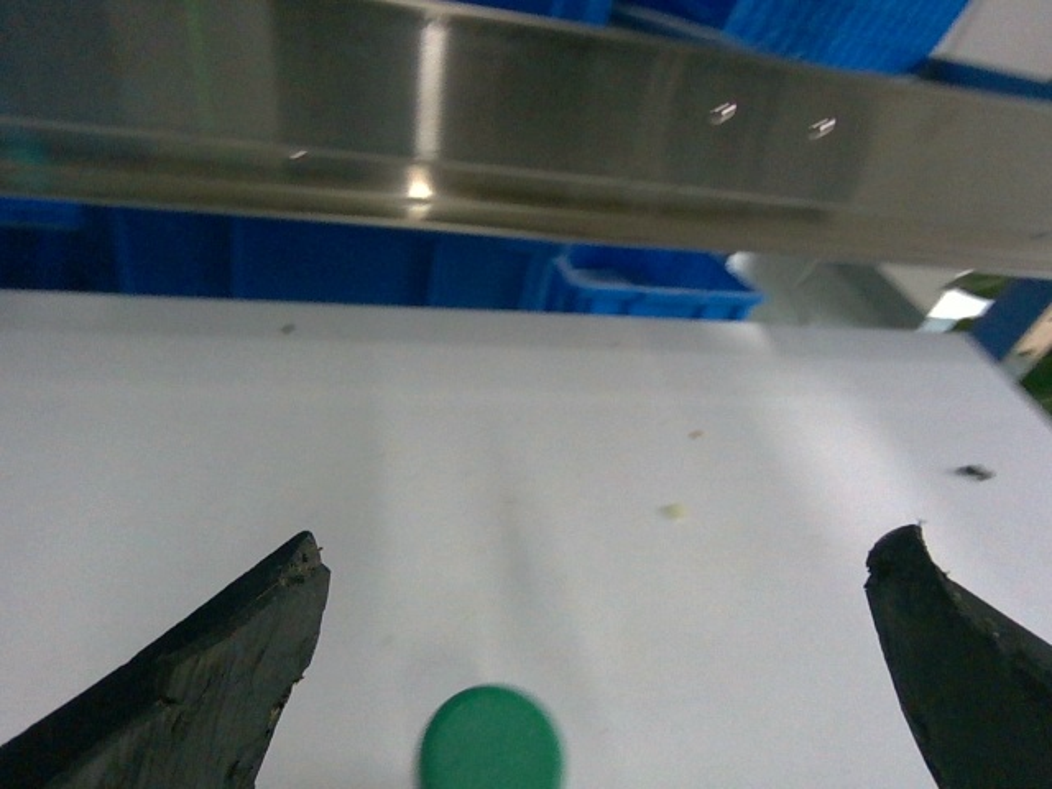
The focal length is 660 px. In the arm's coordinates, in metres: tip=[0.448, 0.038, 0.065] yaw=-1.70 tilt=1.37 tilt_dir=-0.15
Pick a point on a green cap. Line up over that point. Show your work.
Green cap: at (490, 745)
Going straight down, the gripper lands at: (521, 763)
Gap right in the picture ≈ -0.008 m
Gap up in the picture ≈ 0.004 m
Picture right, in the arm's axes = (cos(yaw), sin(yaw)) = (cos(-1.70), sin(-1.70)) = (-0.129, -0.992)
Picture up, in the arm's axes = (-sin(yaw), cos(yaw)) = (0.992, -0.129)
Move = gap right · picture right + gap up · picture up = -0.008 · (-0.129, -0.992) + 0.004 · (0.992, -0.129) = (0.005, 0.007) m
Goal = tip + move = (0.448, 0.038) + (0.005, 0.007) = (0.453, 0.045) m
Distance to move = √(0.005² + 0.007²) = 0.009 m
Lined up already (within 0.02 m)? 0.009 < 0.02, so yes
